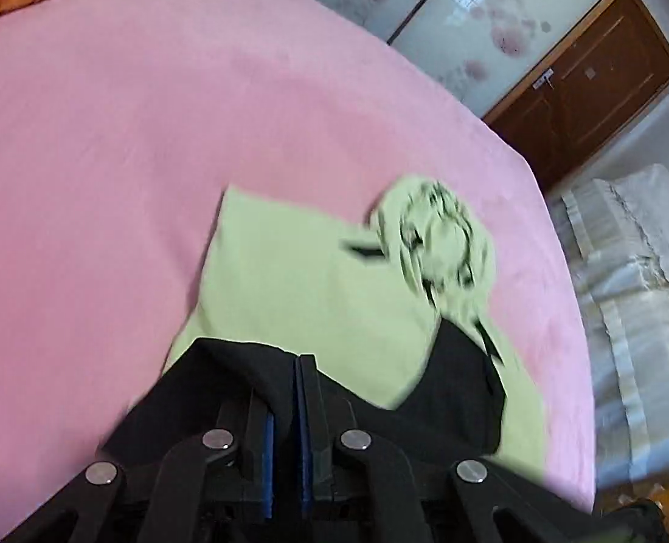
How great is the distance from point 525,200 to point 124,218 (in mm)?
1208

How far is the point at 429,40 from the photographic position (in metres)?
1.751

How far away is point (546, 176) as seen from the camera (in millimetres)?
2777

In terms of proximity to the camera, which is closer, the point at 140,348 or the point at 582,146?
the point at 140,348

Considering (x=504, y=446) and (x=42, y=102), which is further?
(x=504, y=446)

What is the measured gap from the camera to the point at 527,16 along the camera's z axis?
1.486 m

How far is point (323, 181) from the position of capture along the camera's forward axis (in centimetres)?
52.0

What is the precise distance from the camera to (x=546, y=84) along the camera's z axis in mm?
2226

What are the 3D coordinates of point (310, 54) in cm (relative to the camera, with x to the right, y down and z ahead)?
(-4.1, -51.6, 78.6)

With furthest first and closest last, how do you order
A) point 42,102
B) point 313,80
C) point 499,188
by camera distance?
point 499,188 > point 313,80 > point 42,102

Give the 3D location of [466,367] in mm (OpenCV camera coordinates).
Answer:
(177, 125, 463)

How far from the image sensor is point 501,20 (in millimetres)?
1558

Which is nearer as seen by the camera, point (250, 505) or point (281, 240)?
point (250, 505)

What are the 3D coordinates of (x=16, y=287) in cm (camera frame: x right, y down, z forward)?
(-24.8, 1.3, 21.7)

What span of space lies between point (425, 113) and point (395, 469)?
108.6cm

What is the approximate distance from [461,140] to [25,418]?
1.184 meters

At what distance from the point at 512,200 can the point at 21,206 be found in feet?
3.803

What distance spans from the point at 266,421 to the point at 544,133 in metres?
3.192

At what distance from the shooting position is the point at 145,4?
1.791ft

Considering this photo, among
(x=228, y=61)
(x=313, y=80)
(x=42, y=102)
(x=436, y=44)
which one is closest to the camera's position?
(x=42, y=102)

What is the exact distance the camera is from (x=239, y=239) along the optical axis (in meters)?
0.365

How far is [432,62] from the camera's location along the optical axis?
184.0 centimetres

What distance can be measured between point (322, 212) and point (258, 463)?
43.1cm
